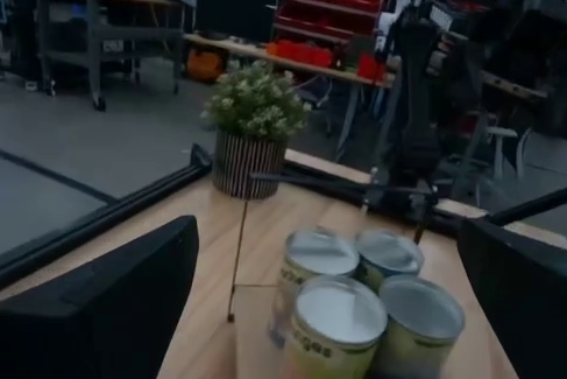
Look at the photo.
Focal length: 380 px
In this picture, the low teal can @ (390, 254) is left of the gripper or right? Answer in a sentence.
To line up with the low teal can @ (390, 254), the gripper must shift right.
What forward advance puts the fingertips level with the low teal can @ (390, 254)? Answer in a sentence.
Along where the gripper points, the separation between its tips and the low teal can @ (390, 254) is 21.1 centimeters.
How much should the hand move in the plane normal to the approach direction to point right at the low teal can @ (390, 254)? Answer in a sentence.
To line the gripper up with the low teal can @ (390, 254) in its own frame, it should move 7.3 centimeters right and 13.9 centimeters down.
